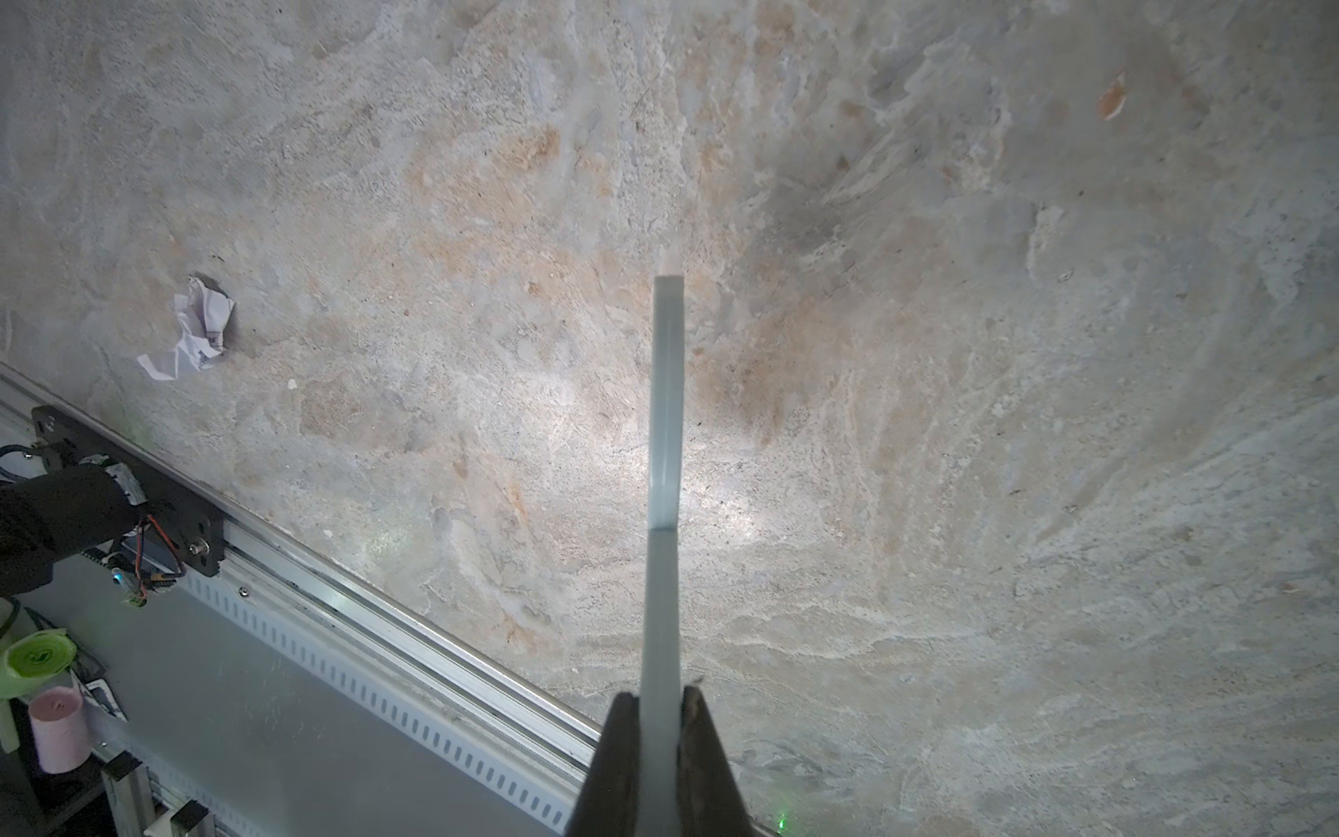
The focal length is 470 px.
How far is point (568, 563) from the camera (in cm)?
30.5
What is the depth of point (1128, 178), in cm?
16.9
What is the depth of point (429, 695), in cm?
38.7
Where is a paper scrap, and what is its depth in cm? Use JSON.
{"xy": [202, 306], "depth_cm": 32.0}
